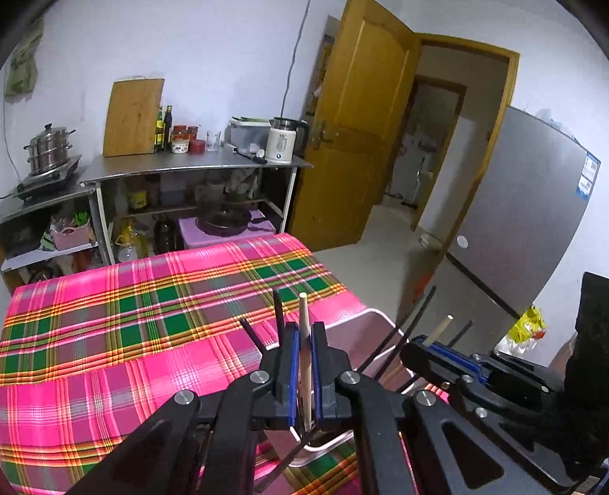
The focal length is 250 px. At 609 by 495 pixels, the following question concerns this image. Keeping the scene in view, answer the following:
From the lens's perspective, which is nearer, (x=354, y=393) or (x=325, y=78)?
(x=354, y=393)

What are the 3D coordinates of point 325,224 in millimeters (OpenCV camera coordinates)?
(160, -170, 1825)

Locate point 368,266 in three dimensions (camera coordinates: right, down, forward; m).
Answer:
(0.519, 0.155, 1.935)

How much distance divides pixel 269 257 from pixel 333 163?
116.7 centimetres

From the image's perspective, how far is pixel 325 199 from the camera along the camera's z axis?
5.482 feet

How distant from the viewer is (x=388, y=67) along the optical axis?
127.9 centimetres

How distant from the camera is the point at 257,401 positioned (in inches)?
2.66

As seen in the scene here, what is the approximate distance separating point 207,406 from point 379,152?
195.0 cm

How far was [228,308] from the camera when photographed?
39.1cm

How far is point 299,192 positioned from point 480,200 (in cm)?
106.7

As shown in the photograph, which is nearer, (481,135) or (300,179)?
(300,179)

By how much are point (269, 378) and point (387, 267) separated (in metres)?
2.05

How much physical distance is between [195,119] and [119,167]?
57.4cm

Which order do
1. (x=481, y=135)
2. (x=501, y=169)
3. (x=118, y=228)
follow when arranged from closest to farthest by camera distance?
(x=501, y=169) → (x=118, y=228) → (x=481, y=135)

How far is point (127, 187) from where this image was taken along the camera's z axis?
3.487ft

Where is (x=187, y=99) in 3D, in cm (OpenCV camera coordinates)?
(-67.5, -87.2, 111.0)

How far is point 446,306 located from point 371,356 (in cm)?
103.5

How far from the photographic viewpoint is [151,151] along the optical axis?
3.566ft

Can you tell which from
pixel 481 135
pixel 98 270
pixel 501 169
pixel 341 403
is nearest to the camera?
pixel 341 403

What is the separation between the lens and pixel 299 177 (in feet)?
4.90

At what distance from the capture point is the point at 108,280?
0.36 meters

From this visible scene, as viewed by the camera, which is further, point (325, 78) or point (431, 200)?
point (431, 200)

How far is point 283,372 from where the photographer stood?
79mm
